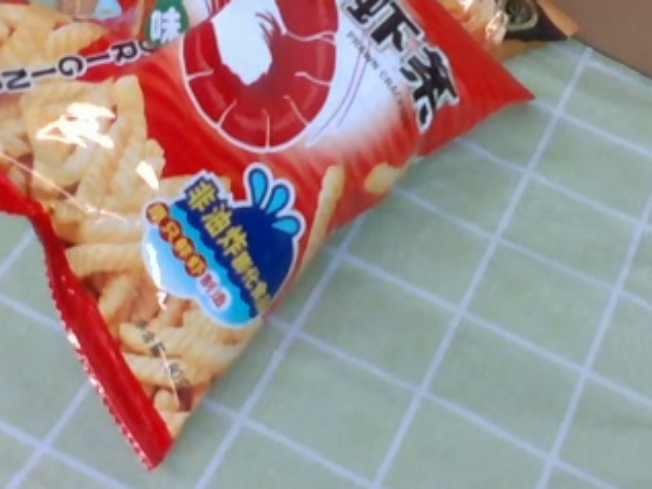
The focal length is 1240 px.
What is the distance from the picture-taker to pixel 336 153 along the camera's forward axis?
0.41 meters

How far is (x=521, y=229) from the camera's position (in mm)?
479

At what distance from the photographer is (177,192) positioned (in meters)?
0.38

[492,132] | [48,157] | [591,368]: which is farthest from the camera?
[492,132]

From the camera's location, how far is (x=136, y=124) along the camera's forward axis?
0.38m

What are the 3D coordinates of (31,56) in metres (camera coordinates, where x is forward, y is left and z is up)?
(0.389, 0.092, 0.059)

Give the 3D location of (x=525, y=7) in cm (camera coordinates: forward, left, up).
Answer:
(52.7, -8.4, 10.0)

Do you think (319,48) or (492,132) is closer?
(319,48)

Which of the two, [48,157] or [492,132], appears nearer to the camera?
[48,157]

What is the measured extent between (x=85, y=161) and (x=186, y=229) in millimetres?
36

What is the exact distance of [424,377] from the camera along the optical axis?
0.43 meters

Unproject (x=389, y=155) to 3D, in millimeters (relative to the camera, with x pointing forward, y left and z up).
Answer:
(426, -22, 31)

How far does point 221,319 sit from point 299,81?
0.269 ft

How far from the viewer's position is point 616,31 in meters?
0.54

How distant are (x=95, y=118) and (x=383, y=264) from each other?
4.98 inches

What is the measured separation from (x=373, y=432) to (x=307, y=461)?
0.03m

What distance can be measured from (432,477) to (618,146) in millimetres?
184

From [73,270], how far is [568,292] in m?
0.19

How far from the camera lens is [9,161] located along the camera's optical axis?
37.4 centimetres

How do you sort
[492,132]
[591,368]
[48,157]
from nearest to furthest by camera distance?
[48,157] → [591,368] → [492,132]

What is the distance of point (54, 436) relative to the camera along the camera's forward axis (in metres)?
0.39

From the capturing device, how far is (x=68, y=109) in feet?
1.25

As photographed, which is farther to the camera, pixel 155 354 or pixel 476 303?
pixel 476 303
